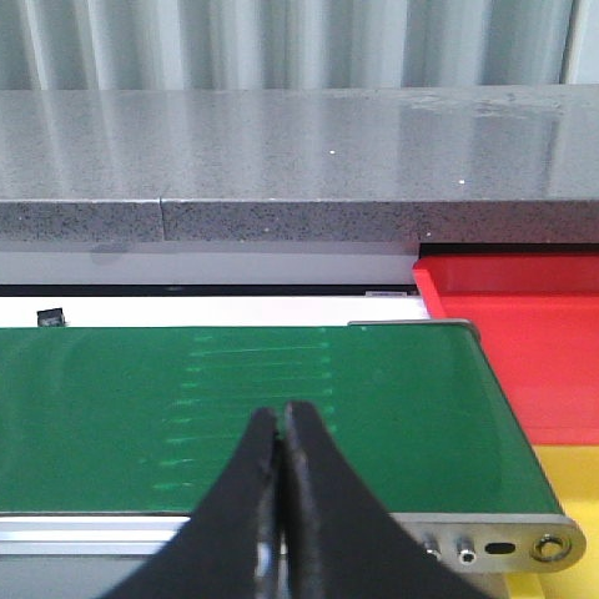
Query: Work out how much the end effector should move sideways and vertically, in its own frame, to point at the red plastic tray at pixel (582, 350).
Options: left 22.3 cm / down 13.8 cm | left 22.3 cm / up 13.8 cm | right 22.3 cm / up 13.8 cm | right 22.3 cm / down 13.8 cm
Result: right 22.3 cm / down 13.8 cm
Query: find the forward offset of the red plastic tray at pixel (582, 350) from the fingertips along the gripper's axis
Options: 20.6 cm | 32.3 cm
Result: 32.3 cm
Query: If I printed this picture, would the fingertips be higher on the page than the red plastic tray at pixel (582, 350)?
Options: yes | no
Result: no
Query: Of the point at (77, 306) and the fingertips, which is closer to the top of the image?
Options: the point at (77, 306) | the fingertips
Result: the point at (77, 306)
